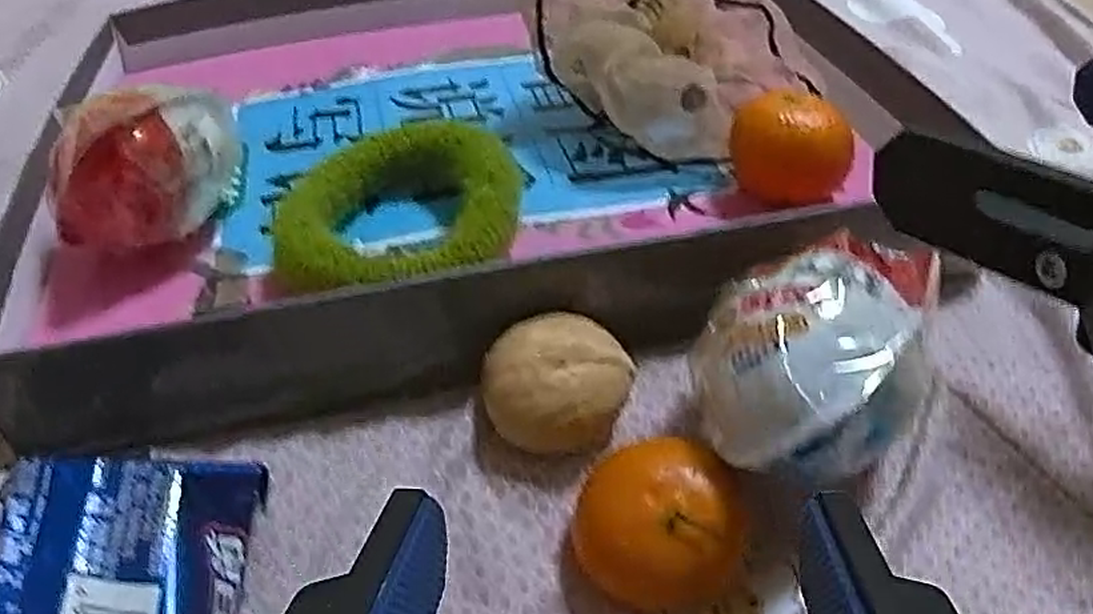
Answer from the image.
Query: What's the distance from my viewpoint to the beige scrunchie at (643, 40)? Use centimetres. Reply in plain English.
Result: The range from the camera to the beige scrunchie at (643, 40) is 25.4 centimetres.
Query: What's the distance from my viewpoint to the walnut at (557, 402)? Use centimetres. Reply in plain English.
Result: The range from the camera to the walnut at (557, 402) is 17.8 centimetres.
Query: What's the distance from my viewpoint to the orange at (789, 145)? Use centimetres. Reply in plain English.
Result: The range from the camera to the orange at (789, 145) is 24.2 centimetres.
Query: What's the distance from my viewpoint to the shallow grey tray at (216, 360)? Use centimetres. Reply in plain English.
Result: The range from the camera to the shallow grey tray at (216, 360) is 17.2 centimetres.
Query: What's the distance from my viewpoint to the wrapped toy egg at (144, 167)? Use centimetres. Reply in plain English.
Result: The range from the camera to the wrapped toy egg at (144, 167) is 19.6 centimetres.
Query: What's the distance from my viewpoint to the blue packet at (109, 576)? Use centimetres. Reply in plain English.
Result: The range from the camera to the blue packet at (109, 576) is 13.4 centimetres.
